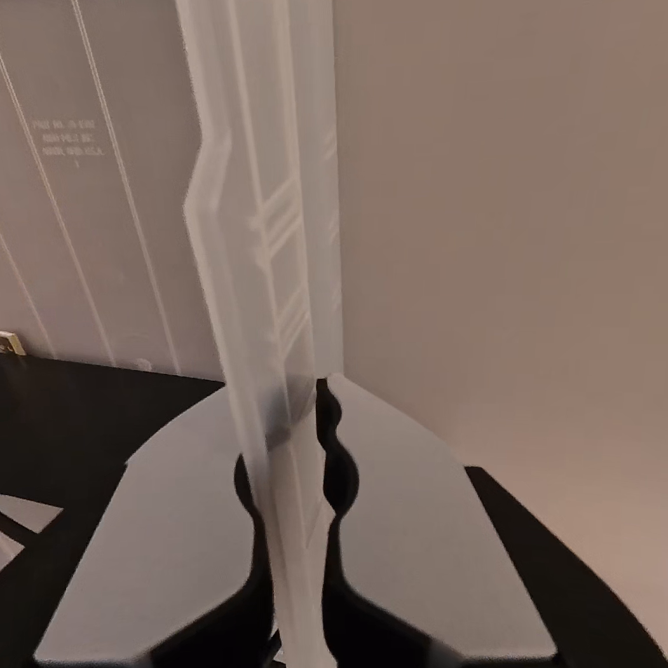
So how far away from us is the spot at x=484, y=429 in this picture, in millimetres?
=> Maybe 196 mm.
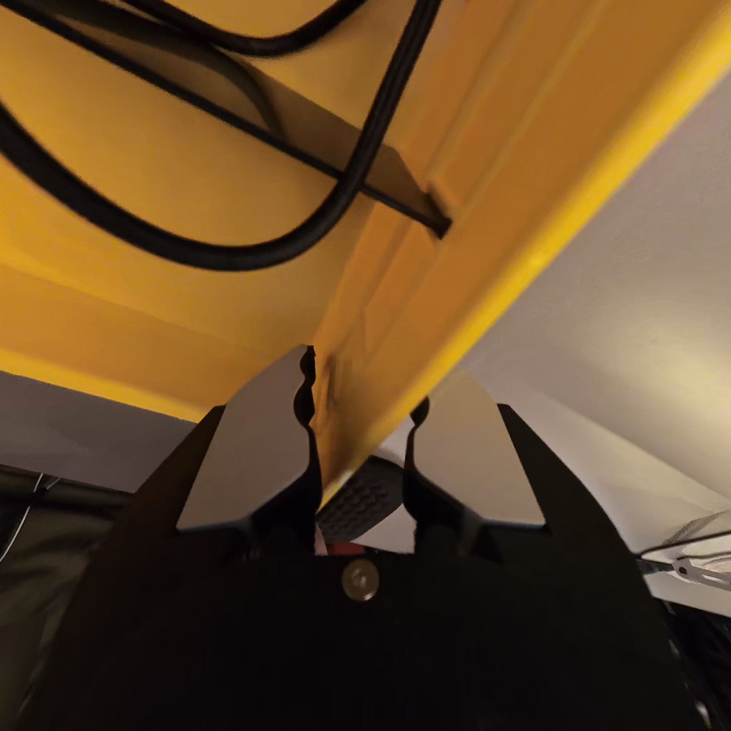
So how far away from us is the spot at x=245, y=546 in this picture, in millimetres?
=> Maybe 64 mm.
